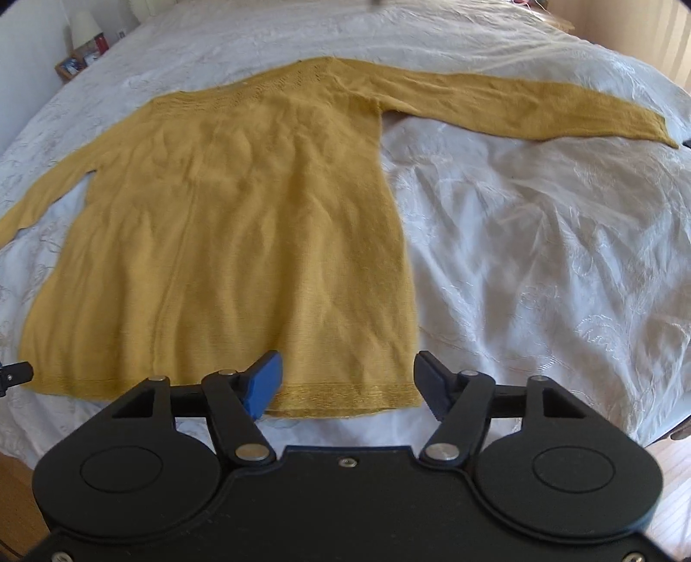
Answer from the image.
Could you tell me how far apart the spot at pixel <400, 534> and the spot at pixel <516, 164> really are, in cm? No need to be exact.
Around 34 cm, point to point.
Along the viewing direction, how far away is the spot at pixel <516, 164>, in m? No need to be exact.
0.28 m from the camera.
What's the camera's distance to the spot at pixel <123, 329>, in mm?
Close to 207 mm.
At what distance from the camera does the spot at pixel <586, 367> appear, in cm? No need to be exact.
The spot at pixel <586, 367> sits about 18 cm away.
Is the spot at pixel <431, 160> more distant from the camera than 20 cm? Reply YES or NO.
YES.
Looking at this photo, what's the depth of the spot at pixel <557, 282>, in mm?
The camera is 204 mm from the spot at pixel <557, 282>.
